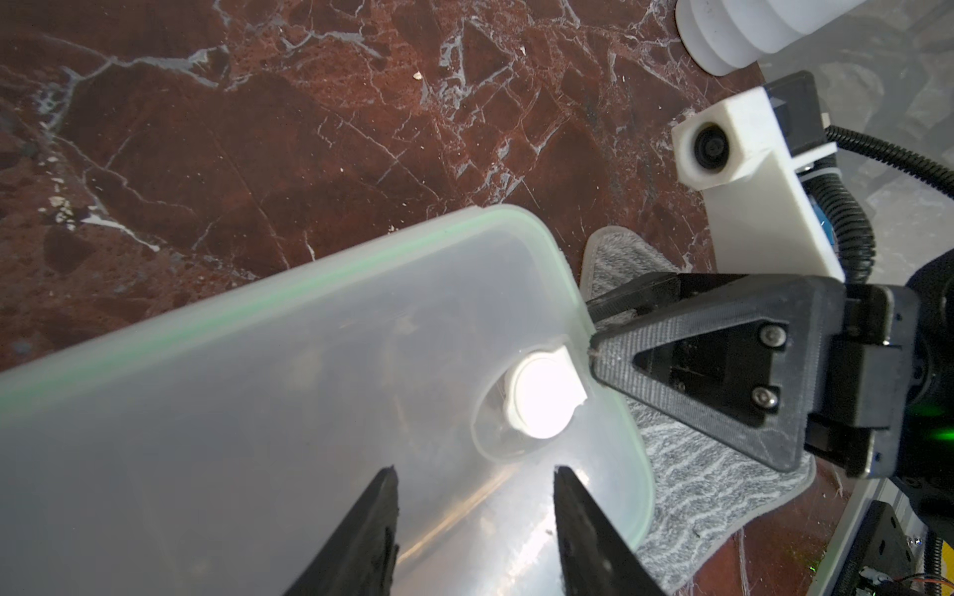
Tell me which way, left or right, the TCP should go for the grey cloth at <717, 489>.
Looks like right.

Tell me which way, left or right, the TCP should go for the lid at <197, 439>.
Looks like left.

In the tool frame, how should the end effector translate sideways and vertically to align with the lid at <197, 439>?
Move 11.6 centimeters left and 2.5 centimeters down.

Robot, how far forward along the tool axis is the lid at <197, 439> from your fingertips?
About 3.7 centimeters, forward only.

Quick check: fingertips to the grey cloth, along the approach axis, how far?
Estimated 9.5 centimeters.

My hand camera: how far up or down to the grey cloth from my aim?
About 14.0 centimeters down.

